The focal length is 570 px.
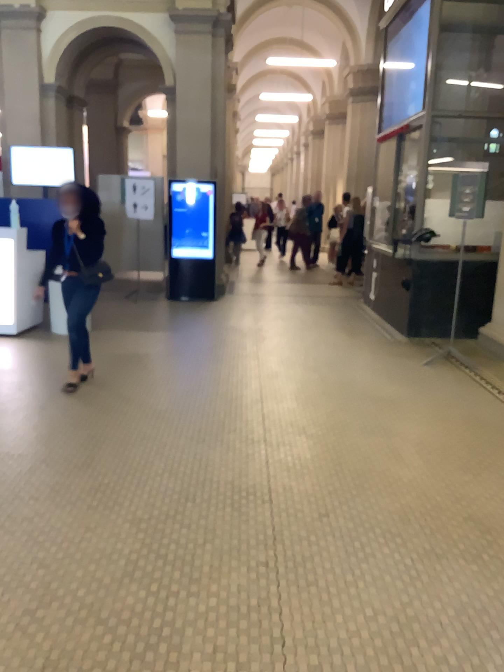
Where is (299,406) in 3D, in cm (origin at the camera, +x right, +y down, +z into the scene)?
(36, 58, 422)

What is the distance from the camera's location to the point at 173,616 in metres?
2.07

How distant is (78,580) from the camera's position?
2.25 m

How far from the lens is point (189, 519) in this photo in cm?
269

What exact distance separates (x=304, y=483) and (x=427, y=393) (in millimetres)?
1872

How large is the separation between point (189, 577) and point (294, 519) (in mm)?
642

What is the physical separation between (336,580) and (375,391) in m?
2.42

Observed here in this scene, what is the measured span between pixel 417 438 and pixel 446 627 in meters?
1.73

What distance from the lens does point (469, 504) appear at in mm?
2906

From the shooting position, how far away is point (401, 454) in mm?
3473

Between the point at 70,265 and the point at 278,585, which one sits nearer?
the point at 278,585

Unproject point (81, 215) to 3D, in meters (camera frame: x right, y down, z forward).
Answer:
(-1.32, -0.88, 4.39)

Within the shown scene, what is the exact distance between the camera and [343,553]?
2.47 m

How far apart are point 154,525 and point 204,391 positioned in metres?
1.91

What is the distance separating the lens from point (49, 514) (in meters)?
2.70

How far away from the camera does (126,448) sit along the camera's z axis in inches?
136

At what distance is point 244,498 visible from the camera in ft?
9.55

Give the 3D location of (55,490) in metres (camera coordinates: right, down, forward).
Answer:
(-1.01, 0.84, 2.92)

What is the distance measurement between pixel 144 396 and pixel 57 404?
63cm
